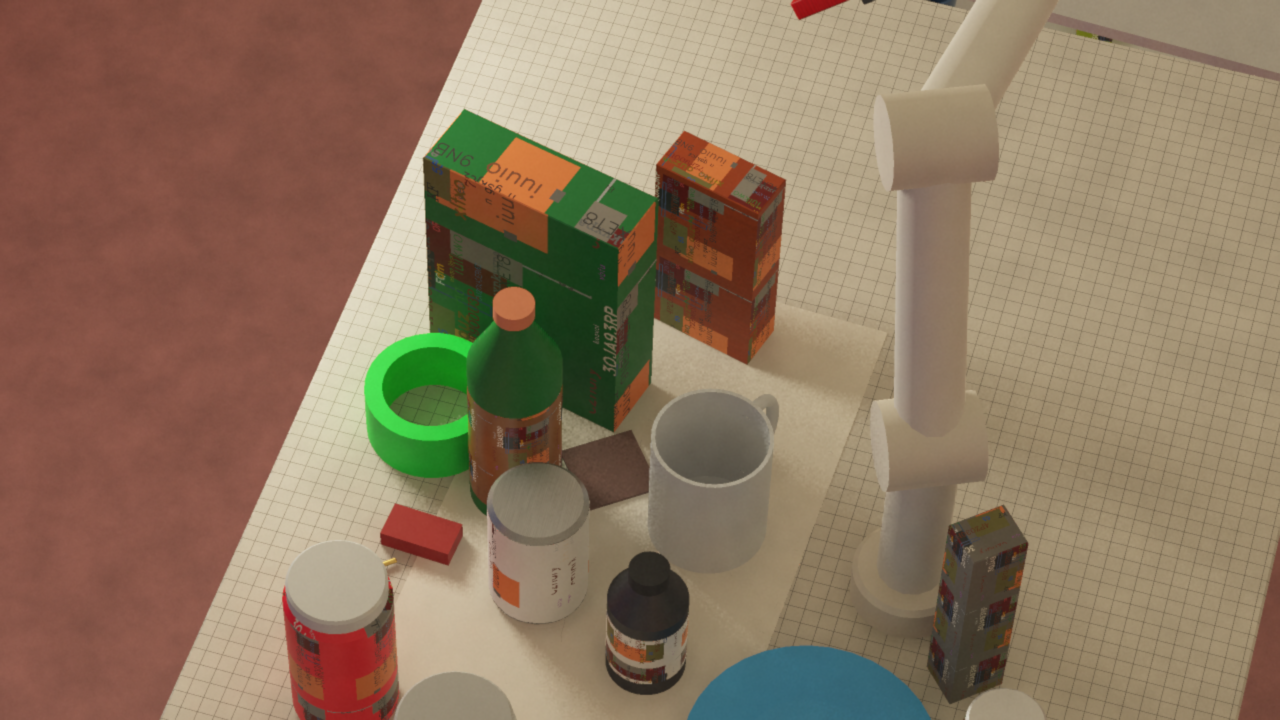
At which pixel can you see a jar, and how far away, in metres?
[341,634], 2.449 metres

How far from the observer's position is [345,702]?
8.234ft

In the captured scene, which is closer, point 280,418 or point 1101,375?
point 1101,375

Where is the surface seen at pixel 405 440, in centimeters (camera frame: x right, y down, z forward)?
(-17.7, 6.1, 266.7)

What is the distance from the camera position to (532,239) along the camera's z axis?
260.3cm

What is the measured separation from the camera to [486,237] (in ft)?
8.64

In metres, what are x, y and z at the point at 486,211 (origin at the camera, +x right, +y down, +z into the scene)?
(-0.113, -0.109, 2.609)

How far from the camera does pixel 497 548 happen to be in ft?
8.40

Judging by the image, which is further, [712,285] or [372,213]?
[372,213]

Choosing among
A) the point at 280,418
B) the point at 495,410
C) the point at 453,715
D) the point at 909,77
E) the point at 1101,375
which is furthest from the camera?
the point at 280,418

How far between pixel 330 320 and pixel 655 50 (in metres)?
1.01

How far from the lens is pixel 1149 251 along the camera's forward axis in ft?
9.36

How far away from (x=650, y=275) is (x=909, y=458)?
0.29m

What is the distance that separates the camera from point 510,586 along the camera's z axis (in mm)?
2586

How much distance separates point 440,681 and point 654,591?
179 mm

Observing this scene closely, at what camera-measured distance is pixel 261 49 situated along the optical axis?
4141mm

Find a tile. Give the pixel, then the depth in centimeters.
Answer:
(609, 468), 270.5 centimeters

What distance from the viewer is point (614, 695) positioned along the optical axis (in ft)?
8.47

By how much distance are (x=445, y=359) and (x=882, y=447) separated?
410mm
